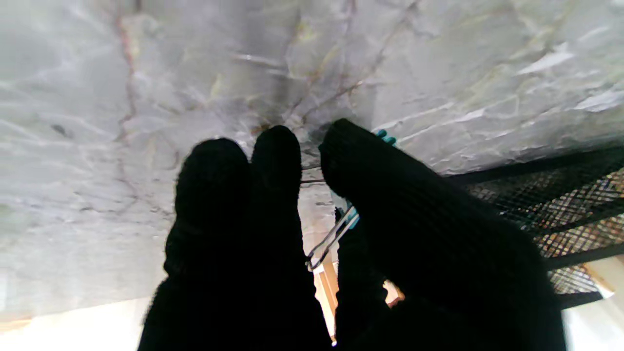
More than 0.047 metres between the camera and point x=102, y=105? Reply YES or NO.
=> YES
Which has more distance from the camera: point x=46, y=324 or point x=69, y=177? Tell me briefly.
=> Probably point x=46, y=324.
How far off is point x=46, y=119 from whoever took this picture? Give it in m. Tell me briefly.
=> About 0.076 metres.
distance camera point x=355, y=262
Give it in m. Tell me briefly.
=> Its depth is about 0.136 metres.
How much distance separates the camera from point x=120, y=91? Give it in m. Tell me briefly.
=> Approximately 0.072 metres.
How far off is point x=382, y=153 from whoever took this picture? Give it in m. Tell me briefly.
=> Depth: 0.078 metres.
